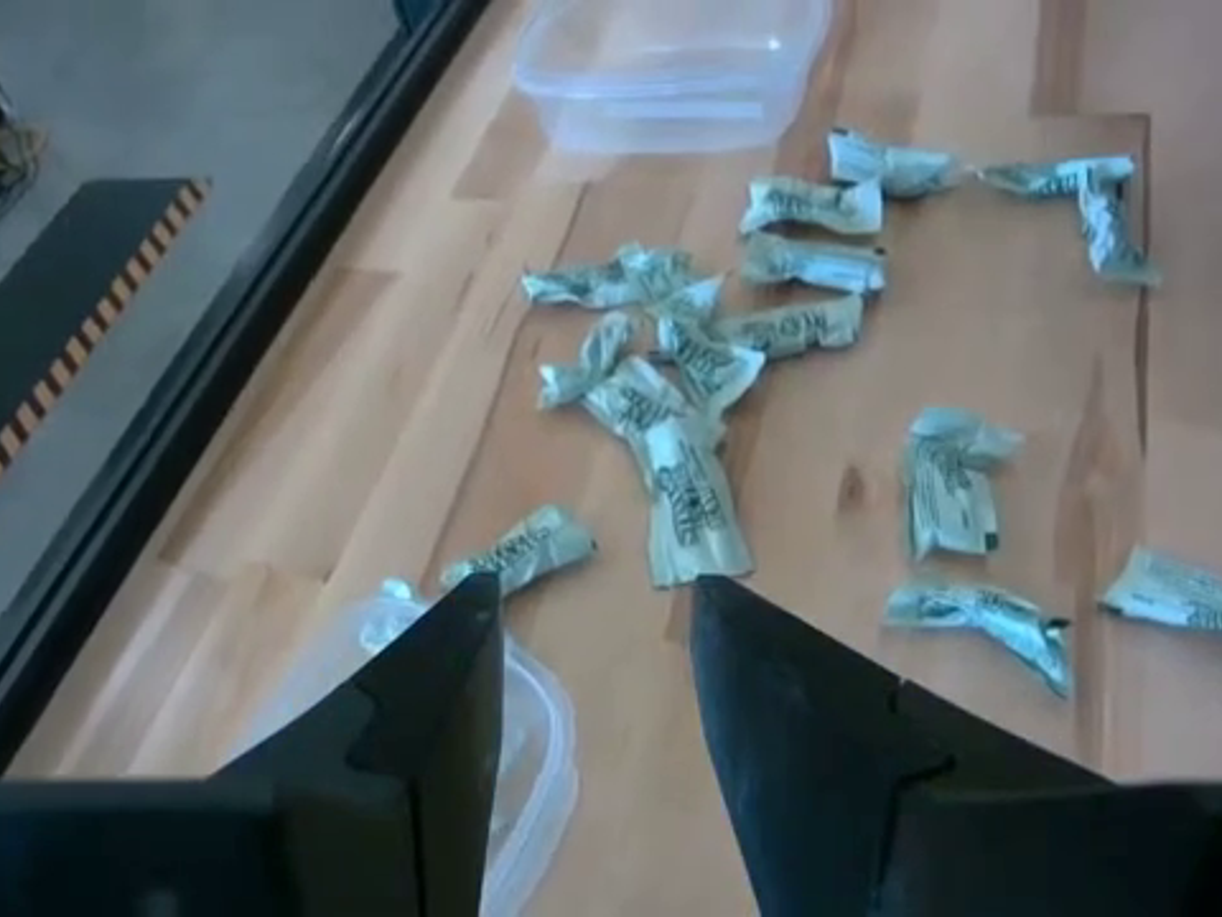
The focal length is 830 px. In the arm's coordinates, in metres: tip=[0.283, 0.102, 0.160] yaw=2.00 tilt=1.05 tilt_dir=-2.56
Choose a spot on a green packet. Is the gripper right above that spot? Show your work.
Green packet: pixel (950, 607)
Where the gripper would land: (712, 882)
Error right in the picture ≈ 0.081 m
Error up in the picture ≈ 0.065 m
Picture right, in the arm's axes = (cos(yaw), sin(yaw)) = (cos(2.00), sin(2.00)) = (-0.416, 0.909)
Picture up, in the arm's axes = (-sin(yaw), cos(yaw)) = (-0.909, -0.416)
Move = error right × picture right + error up × picture up = 0.081 × (-0.416, 0.909) + 0.065 × (-0.909, -0.416) = (-0.093, 0.047) m
Target = tip + move = (0.283, 0.102) + (-0.093, 0.047) = (0.190, 0.149) m
Length of the move = √((-0.093)² + 0.047²) = 0.104 m
Lined up (within 0.02 m)? 0.104 ≥ 0.02, so no
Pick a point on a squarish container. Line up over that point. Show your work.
Squarish container: pixel (614, 105)
Where the gripper would land: (712, 882)
Error right in the picture ≈ 0.008 m (as if seen from straight overhead; perspective puts the point's pixel left of the landing spot)
Error up in the picture ≈ 0.322 m
Picture right, in the arm's axes = (cos(yaw), sin(yaw)) = (cos(2.00), sin(2.00)) = (-0.416, 0.909)
Picture up, in the arm's axes = (-sin(yaw), cos(yaw)) = (-0.909, -0.416)
Move = error right × picture right + error up × picture up = 0.008 × (-0.416, 0.909) + 0.322 × (-0.909, -0.416) = (-0.296, -0.127) m
Target = tip + move = (0.283, 0.102) + (-0.296, -0.127) = (-0.013, -0.025) m
Length of the move = √((-0.296)² + (-0.127)²) = 0.322 m
Lined up to begin with (within 0.02 m)? 0.322 ≥ 0.02, so no
